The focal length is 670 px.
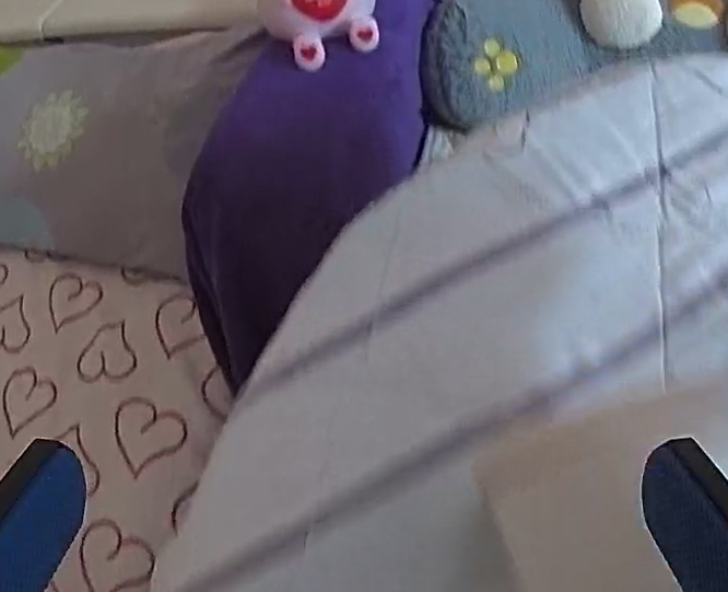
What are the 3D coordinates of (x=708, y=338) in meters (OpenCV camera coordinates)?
(0.127, 0.017, 0.226)

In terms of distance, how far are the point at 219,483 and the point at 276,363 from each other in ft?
0.17

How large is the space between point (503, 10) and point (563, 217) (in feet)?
1.76

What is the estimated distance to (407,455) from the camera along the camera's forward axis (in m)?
0.21

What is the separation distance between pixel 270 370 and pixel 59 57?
2.927 feet

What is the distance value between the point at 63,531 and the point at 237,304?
0.48 meters

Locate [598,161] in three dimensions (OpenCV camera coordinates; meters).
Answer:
(0.105, -0.059, 0.285)

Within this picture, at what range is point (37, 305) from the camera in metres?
0.85

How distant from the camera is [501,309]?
24.6cm

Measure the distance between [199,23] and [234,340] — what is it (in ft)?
1.82

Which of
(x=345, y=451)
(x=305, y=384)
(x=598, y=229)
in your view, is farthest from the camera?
(x=598, y=229)

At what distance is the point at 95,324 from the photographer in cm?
81.3

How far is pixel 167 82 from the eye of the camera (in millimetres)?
829

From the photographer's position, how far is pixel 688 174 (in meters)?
0.27

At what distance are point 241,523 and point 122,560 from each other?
0.51 m

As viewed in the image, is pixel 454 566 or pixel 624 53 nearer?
pixel 454 566

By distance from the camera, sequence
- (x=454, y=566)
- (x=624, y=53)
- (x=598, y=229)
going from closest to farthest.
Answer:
(x=454, y=566), (x=598, y=229), (x=624, y=53)

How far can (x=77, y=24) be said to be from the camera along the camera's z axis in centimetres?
97.8

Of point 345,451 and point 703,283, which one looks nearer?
point 345,451

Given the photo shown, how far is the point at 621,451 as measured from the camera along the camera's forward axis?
0.14 m

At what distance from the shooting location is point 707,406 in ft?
0.47

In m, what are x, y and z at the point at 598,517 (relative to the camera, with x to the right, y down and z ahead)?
(0.052, 0.050, 0.138)

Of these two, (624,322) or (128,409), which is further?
(128,409)
